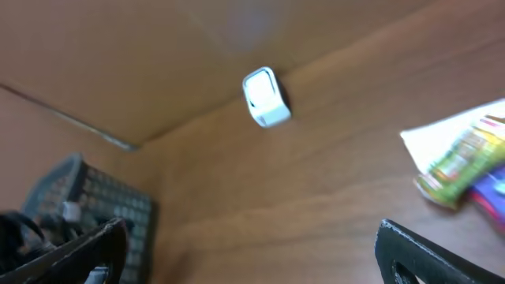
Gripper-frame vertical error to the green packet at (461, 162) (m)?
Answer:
0.098 meters down
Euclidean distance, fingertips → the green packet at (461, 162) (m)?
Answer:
0.382 meters
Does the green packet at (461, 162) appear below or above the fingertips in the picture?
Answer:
above
